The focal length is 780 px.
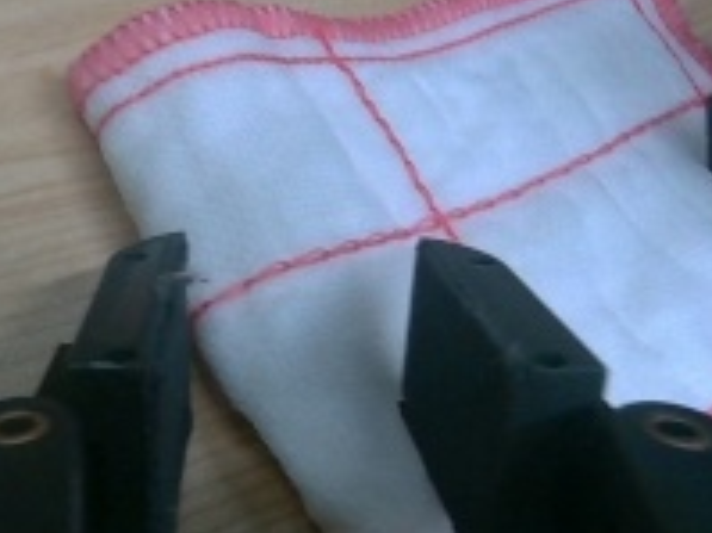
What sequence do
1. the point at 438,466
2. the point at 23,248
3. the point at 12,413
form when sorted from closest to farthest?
the point at 12,413
the point at 438,466
the point at 23,248

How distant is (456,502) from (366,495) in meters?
0.011

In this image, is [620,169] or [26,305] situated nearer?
[26,305]

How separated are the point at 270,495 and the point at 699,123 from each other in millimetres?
119

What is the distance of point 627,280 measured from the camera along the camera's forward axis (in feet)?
0.410

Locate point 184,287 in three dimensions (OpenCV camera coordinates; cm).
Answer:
(-2.0, 0.3, 8.9)

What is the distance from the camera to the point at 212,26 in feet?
0.357

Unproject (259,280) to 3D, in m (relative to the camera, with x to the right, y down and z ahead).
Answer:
(-0.012, 0.002, 0.095)

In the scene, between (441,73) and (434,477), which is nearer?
(434,477)

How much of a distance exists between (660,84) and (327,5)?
0.229 feet

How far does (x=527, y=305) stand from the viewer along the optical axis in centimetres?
8.3

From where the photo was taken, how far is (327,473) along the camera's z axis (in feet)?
0.292

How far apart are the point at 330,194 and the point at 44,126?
50 mm

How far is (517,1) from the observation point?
0.558ft

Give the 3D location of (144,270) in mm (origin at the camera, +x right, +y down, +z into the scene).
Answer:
(-24, 0, 85)

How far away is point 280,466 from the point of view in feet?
0.316

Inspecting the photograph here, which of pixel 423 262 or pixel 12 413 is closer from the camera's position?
pixel 12 413

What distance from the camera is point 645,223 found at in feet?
0.446

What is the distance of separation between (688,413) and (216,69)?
70mm

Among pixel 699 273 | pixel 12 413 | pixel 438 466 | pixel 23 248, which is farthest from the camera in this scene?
pixel 699 273

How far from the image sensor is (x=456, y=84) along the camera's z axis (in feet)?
0.473

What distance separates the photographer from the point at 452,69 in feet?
0.481
